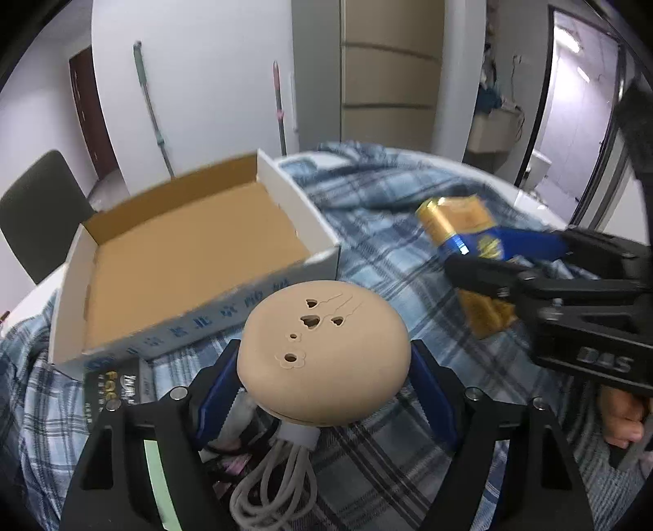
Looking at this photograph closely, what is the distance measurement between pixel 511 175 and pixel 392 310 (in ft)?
8.035

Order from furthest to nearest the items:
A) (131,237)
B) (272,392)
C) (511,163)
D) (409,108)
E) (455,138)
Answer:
(511,163), (455,138), (409,108), (131,237), (272,392)

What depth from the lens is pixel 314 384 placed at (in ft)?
0.279

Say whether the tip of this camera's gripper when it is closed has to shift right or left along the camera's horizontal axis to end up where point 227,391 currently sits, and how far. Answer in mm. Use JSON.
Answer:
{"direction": "left", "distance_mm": 37}

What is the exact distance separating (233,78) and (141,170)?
633 mm

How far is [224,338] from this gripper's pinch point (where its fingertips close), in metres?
0.079

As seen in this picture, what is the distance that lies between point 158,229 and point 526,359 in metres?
0.376

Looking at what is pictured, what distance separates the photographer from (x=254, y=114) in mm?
1041

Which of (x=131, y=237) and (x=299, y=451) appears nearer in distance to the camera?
(x=299, y=451)

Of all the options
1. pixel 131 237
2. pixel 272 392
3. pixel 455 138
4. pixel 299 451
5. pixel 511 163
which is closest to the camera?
pixel 272 392

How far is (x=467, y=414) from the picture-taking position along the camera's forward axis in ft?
0.207

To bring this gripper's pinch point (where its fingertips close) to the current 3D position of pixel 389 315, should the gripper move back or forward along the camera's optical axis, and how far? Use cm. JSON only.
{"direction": "back", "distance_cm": 1.8}

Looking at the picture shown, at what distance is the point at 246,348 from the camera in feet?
0.319

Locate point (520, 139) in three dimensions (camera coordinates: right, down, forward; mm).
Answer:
(1658, -1162, 1417)

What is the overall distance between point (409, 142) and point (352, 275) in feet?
3.525

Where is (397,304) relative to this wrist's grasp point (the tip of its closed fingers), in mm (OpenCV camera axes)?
(52, -14, 45)

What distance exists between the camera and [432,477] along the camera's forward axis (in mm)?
100

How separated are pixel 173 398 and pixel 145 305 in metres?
0.152

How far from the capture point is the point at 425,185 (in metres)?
0.227

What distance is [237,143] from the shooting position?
1109 millimetres

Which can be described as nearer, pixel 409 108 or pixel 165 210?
pixel 165 210

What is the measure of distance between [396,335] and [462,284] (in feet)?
0.135

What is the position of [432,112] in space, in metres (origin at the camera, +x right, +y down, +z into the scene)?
(0.502, -0.771, 0.923)

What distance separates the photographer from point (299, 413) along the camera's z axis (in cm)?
8.0

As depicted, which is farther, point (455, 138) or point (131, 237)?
point (455, 138)

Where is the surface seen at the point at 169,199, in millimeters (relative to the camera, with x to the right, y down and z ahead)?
(-185, -89, 245)

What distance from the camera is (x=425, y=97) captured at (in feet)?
2.771
